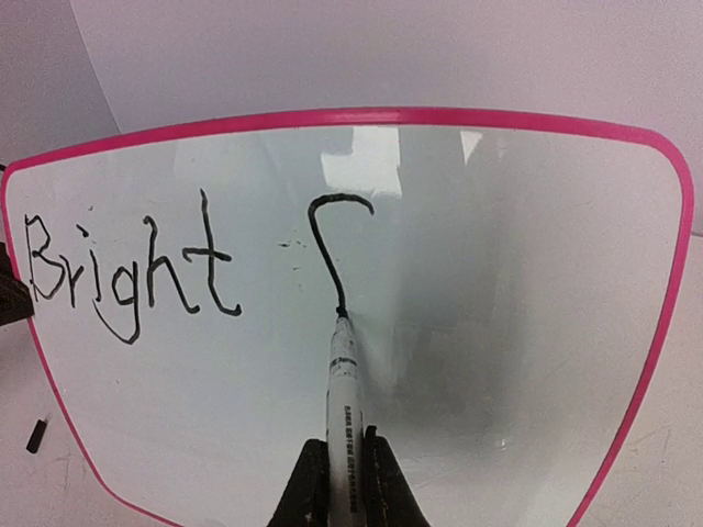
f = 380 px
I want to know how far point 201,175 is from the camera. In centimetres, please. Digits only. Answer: 13.1
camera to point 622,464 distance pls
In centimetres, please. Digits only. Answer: 23.2
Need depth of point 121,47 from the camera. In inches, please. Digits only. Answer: 21.6
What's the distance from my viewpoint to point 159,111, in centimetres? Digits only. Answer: 64.0
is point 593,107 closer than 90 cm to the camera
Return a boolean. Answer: True
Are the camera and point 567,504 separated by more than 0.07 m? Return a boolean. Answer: True
